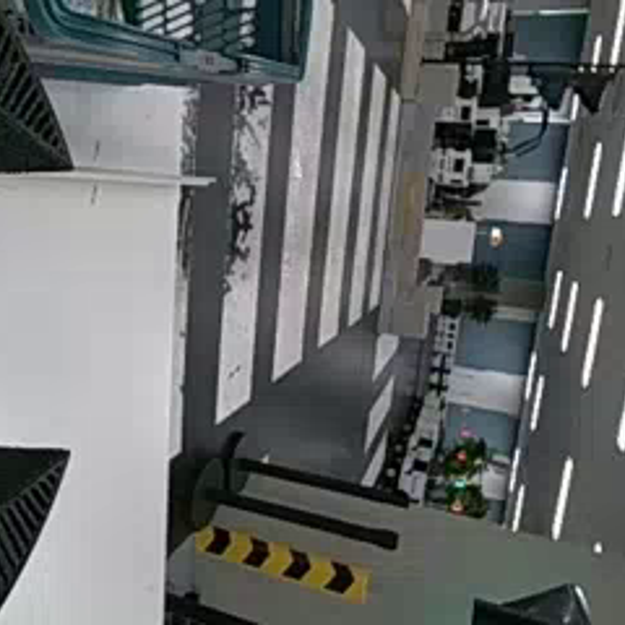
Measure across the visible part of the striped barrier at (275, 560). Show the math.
Real span ~ 78.5 cm
Edge pixels: (196, 535), (365, 588)
Apparent span = sqrt((365 - 196)**2 + (588 - 535)**2) = 177 px
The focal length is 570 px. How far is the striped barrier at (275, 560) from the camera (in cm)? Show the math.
Distance = focal length * real span / apparent span = 570 * 78.5 / 177 = 252.8 cm
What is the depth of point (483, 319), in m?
13.583
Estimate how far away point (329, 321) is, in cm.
437.2
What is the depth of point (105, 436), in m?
0.531
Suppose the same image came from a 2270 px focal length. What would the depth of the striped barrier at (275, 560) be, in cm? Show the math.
Distance = focal length * real span / apparent span = 2270 * 78.5 / 177 = 1006.8 cm
